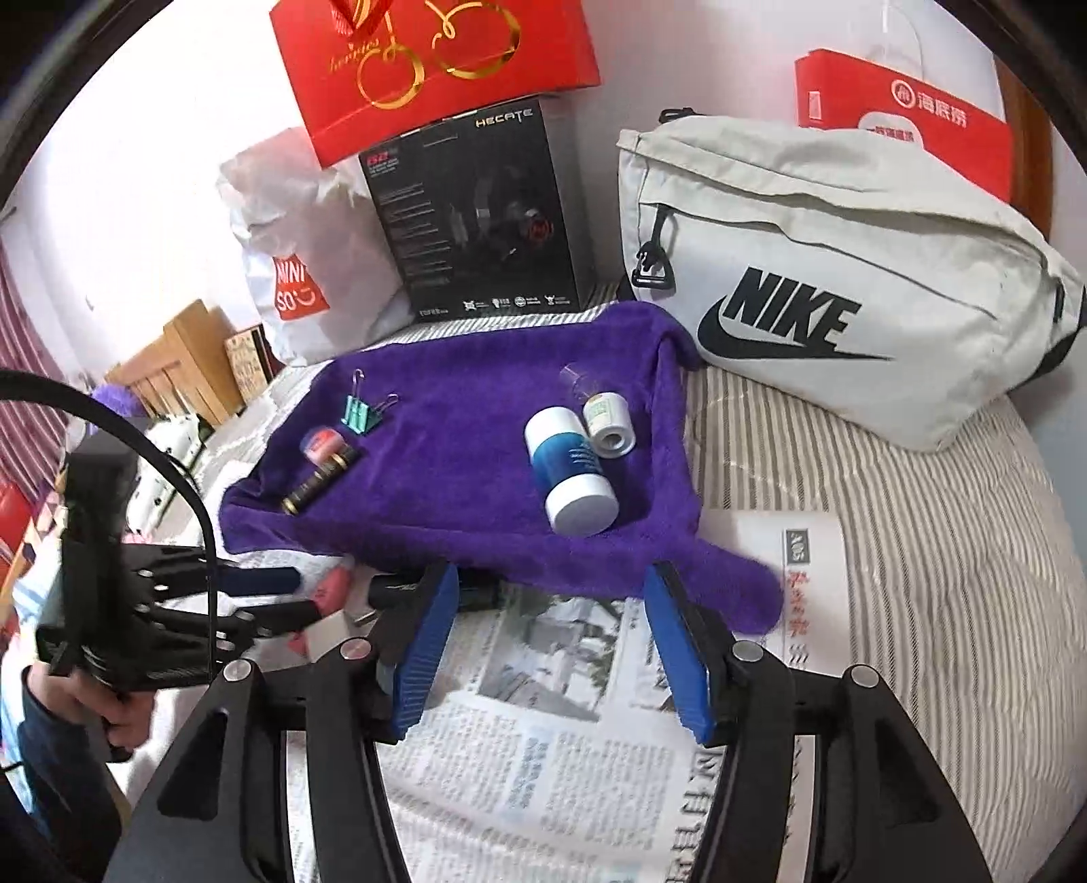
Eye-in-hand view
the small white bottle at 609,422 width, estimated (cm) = 2.8
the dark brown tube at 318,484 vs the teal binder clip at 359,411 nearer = dark brown tube
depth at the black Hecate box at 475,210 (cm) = 36.1
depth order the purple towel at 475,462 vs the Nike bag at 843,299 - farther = purple towel
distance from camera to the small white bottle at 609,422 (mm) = 246
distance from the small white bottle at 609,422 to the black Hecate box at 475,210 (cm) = 27.9
